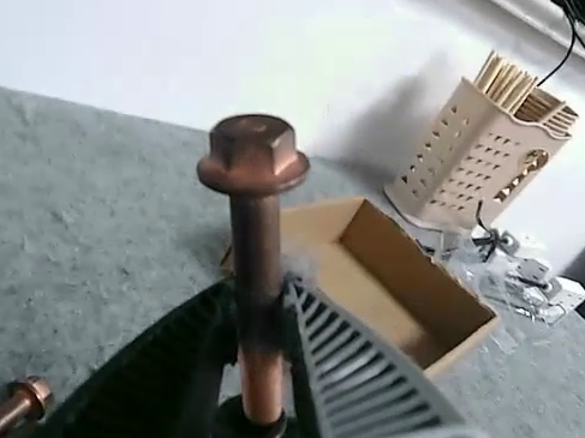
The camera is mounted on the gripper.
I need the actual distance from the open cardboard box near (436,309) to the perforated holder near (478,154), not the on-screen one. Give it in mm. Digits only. 243
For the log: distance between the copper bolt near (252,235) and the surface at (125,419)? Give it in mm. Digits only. 45
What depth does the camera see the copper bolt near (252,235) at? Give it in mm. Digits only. 117
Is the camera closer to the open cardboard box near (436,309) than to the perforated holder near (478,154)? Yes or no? yes
